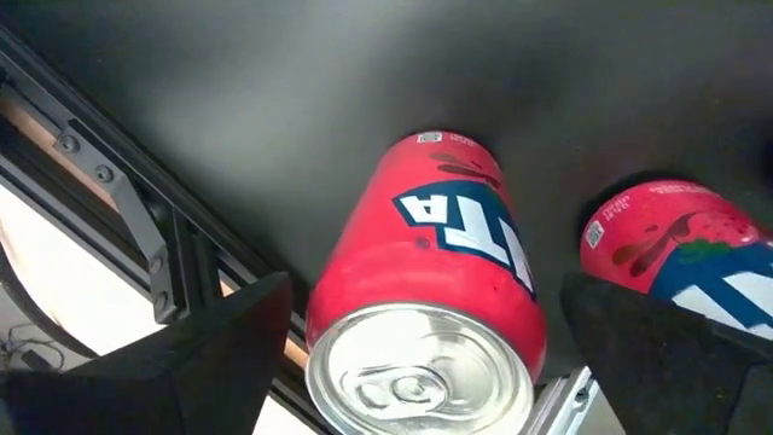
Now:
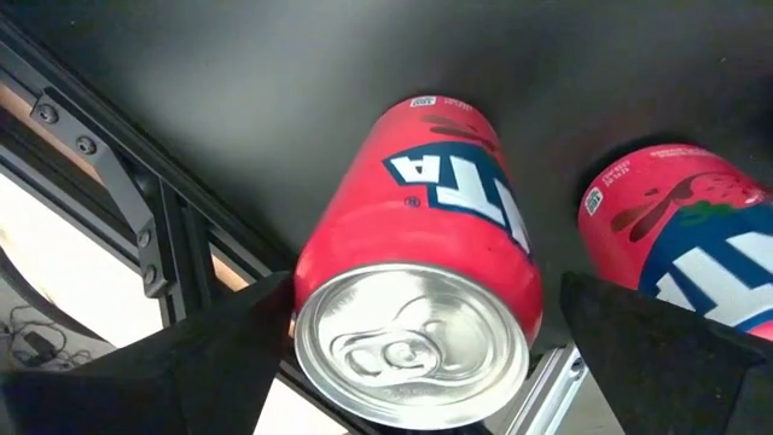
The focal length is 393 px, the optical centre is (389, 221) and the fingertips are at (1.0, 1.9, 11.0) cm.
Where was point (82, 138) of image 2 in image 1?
[101, 167]
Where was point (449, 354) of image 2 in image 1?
[456, 389]
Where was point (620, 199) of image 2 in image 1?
[620, 234]
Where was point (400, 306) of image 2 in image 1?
[408, 342]
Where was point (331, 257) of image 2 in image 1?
[343, 296]
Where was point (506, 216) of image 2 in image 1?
[510, 256]
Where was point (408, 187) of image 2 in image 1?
[418, 228]
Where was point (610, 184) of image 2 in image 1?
[611, 218]
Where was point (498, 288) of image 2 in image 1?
[502, 326]
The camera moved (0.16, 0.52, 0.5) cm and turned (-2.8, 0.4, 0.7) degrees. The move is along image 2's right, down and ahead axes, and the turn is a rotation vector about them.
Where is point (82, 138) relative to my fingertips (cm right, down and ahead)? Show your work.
In image 1: (101, 167)
Lens distortion: small
With the camera's turn undone = (101, 167) rotated by (2.8, -0.4, -0.7) degrees = (94, 151)
Parallax in y = 151 - 138 = 13 px
Pixels from centre = 151 - 221 = -70 px
Depth = (focal length * move down - pixels from centre * move ahead) / parallax = (393 * 0.52 - (-70) * 0.5) / 13 = (204.36 - (-35)) / 13 = 239.36 / 13 = 18.4 cm
Right of the camera: about -14.6 cm
Down from the camera: about -3.9 cm
Offset = (right, down, depth) - fingertips = (-14.6, -3.9, 18.4) - (1.0, 1.9, 11.0) = (-15.6, -5.8, 7.4) cm
Would the fingertips close on that exact spot? no
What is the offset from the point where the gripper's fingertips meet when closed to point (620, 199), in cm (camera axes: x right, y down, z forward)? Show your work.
In image 1: (620, 234)
Lens distortion: small
With the camera's turn undone = (620, 234) rotated by (2.8, -0.4, -0.7) degrees = (616, 212)
Parallax in y = 212 - 199 = 13 px
Pixels from centre = 212 - 221 = -9 px
Depth = (focal length * move down - pixels from centre * move ahead) / parallax = (393 * 0.52 - (-9) * 0.5) / 13 = (204.36 - (-4.5)) / 13 = 208.86 / 13 = 16.1 cm
Right of the camera = (x - centre x) * depth / focal length = (620 - 389) * 16.1 / 393 = 9.5 cm
Down from the camera = (y - centre y) * depth / focal length = (199 - 221) * 16.1 / 393 = -0.9 cm
Offset = (right, down, depth) - fingertips = (9.5, -0.9, 16.1) - (1.0, 1.9, 11.0) = (8.5, -2.8, 5.1) cm
Would the fingertips close on that exact spot? no
